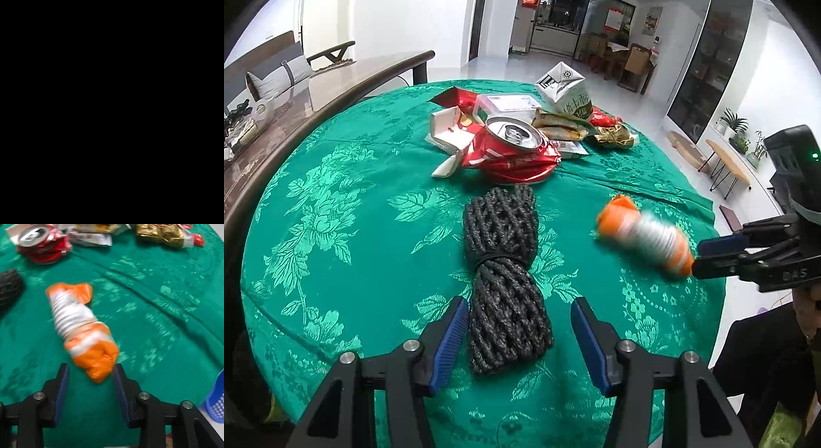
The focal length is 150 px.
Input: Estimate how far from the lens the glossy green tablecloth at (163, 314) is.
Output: ~5.9 inches
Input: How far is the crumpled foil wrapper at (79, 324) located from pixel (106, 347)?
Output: ~1.3 inches
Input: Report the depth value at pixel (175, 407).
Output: ~3.0 inches
